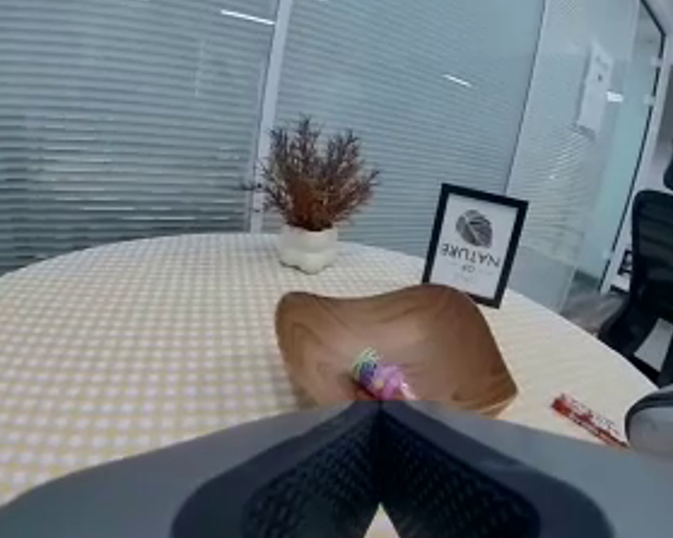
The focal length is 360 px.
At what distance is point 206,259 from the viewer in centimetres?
65.9

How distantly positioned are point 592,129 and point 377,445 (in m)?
2.23

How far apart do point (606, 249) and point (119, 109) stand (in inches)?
129.42

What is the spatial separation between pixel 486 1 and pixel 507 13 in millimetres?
134

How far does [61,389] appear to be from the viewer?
0.32 m

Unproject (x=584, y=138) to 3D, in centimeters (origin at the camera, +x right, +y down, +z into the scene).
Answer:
(135.3, -69.3, 163.7)

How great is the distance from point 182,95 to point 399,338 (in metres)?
0.70

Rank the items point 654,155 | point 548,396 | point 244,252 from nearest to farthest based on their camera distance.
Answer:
point 548,396, point 244,252, point 654,155

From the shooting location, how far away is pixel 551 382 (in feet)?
1.40

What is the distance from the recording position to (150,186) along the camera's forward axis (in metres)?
0.79

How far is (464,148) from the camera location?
1207mm

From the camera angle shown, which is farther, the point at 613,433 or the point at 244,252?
the point at 244,252

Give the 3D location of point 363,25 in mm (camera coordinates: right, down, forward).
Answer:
(61, -655, 849)

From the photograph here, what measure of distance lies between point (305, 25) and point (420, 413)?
94.7 cm

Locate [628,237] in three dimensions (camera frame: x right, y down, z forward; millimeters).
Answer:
(2518, -218, 2579)

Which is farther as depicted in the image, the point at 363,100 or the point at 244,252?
the point at 363,100

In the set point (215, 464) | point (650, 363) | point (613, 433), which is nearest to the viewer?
point (215, 464)

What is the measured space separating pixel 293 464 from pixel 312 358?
31.5 cm

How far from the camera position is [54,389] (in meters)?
0.31

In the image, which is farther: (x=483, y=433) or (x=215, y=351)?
(x=215, y=351)

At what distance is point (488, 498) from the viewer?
0.06m

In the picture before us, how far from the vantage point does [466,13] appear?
976 mm

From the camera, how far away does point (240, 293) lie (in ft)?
1.84
